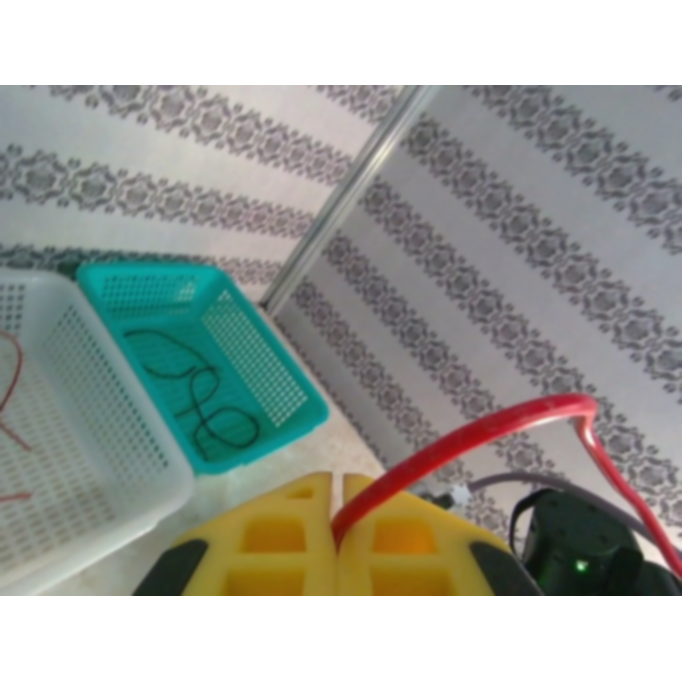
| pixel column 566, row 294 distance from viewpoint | 659 millimetres |
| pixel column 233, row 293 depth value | 742 millimetres |
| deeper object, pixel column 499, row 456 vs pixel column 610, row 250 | Pixel column 499, row 456 |
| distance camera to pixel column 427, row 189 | 765 millimetres |
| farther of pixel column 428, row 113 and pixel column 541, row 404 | Pixel column 428, row 113 |
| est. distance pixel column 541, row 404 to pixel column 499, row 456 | 759 millimetres |
